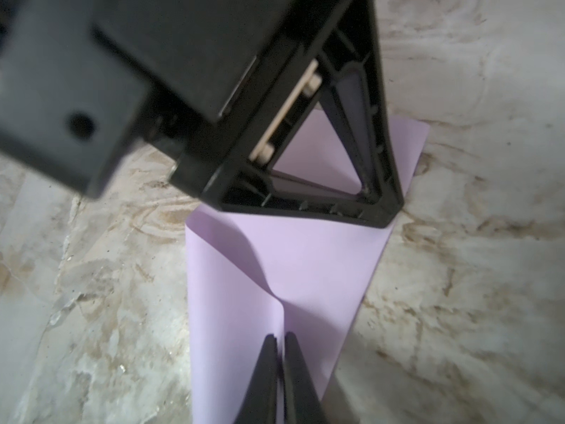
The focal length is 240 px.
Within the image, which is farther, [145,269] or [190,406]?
[145,269]

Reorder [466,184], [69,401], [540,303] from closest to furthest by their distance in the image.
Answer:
[540,303], [466,184], [69,401]

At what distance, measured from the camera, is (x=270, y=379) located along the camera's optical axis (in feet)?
0.23

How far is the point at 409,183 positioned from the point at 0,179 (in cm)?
36.3

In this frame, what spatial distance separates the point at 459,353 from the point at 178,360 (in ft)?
0.39

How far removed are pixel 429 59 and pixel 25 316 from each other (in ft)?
0.96

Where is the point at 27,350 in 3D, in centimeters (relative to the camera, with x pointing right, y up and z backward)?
(-15.8, -8.0, -14.7)

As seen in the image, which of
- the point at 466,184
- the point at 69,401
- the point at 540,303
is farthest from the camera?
the point at 69,401

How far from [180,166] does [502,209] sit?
0.401 ft

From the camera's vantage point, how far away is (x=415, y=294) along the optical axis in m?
0.10

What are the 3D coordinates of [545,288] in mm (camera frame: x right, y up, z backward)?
(94, -25, -86)

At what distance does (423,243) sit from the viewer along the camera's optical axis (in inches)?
4.03

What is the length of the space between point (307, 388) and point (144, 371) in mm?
97

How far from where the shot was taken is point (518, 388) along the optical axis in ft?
0.26

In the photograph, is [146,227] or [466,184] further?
[146,227]

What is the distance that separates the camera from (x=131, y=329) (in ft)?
0.43

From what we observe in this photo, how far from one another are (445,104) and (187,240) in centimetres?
15.4

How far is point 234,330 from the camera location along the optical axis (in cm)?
11.0

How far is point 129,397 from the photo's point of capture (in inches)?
4.60

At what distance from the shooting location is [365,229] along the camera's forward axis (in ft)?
0.36

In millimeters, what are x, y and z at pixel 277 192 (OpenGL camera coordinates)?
(-1, 5, -72)

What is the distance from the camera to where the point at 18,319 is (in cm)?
15.8
